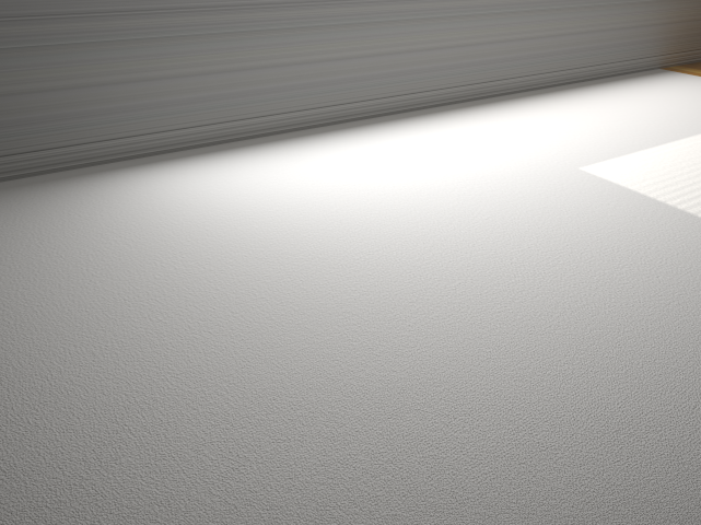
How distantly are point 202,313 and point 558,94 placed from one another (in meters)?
3.62

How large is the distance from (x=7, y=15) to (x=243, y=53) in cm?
108

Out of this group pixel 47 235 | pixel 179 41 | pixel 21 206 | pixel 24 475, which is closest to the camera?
pixel 24 475

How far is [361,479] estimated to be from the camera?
6.38 ft

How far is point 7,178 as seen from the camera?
135 inches

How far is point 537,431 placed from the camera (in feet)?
7.09

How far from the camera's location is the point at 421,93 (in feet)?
16.2

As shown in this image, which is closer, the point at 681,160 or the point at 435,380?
the point at 435,380

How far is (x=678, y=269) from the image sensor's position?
312cm

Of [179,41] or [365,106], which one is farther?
[365,106]

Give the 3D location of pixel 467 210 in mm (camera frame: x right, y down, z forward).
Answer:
(422, -189, 3509)

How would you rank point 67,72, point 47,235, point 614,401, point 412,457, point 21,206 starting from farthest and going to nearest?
point 67,72 > point 21,206 > point 47,235 > point 614,401 > point 412,457

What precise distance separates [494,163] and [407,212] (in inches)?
32.9

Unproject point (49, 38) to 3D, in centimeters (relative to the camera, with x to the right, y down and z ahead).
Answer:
(-108, -80, 337)

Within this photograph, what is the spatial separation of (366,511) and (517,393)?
1.94ft

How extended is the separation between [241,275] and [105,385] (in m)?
0.70

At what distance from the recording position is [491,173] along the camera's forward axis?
13.0ft

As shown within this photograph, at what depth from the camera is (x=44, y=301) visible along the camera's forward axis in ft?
8.39

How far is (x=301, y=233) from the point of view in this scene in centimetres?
317

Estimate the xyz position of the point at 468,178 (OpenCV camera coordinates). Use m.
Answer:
(0.47, -0.34, 3.88)

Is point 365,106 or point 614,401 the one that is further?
point 365,106

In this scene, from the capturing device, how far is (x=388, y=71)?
471 cm

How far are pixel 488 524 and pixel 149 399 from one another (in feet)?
2.52
